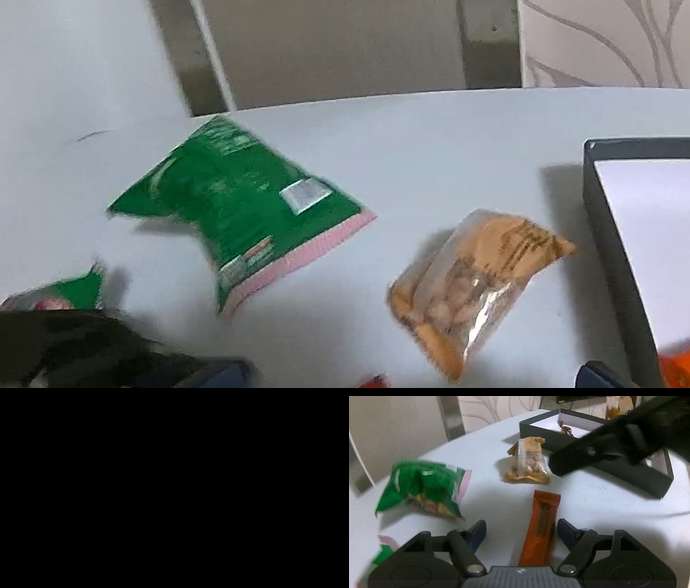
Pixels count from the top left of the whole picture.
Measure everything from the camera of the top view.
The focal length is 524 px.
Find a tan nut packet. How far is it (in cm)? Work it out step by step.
Position in the image: (475, 278)
Endpoints: (416, 343), (525, 217)
Size in pixels = √((525 - 416)² + (343 - 217)²) = 167 px
Physical size ≈ 7.6 cm
Distance = focal length × physical size / size in pixels = 524 × 7.6 / 167 = 23.8 cm
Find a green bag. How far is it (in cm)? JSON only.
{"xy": [243, 211], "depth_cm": 26.0}
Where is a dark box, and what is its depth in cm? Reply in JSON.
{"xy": [615, 225], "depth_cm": 21.7}
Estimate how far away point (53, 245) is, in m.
0.35
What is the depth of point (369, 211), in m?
0.32
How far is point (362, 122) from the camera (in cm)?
40.3
